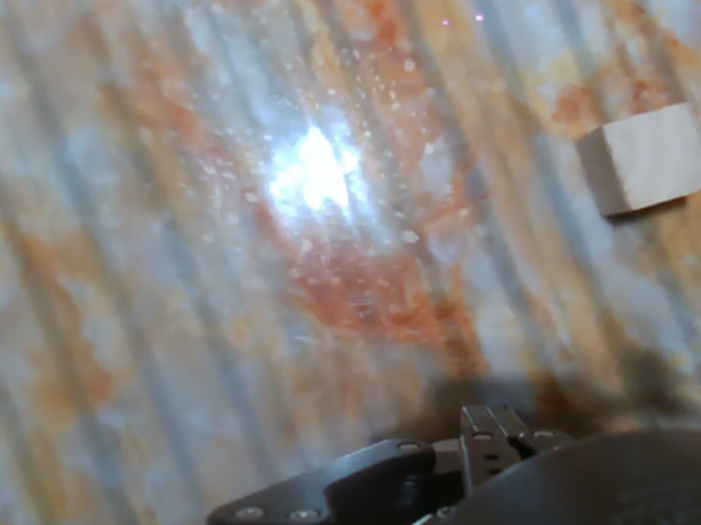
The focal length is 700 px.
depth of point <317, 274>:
43.1 centimetres
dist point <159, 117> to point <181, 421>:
18.6 centimetres
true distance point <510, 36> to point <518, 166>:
8.0 centimetres
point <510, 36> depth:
42.9 centimetres
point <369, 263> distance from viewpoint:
43.1 centimetres
